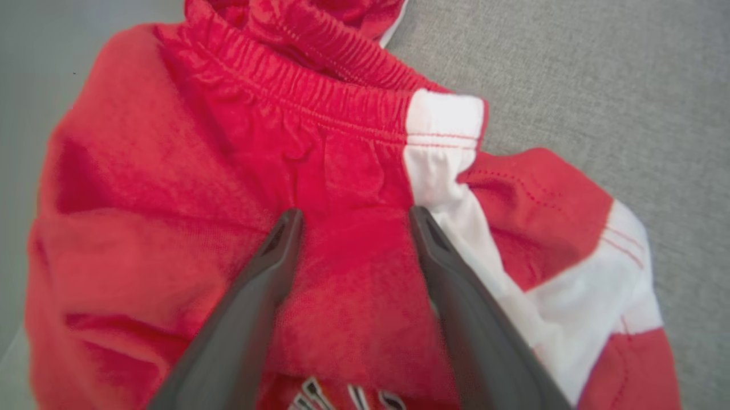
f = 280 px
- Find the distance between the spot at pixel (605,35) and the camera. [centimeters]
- 9.8 centimeters.
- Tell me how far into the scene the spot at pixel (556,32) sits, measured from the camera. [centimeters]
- 10.3 centimeters.
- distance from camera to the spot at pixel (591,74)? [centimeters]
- 9.8 centimeters.
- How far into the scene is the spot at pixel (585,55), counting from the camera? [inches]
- 3.9 inches.
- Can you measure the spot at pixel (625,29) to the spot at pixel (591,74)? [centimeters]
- 2.2 centimeters.
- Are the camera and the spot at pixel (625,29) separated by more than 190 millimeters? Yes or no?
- No.
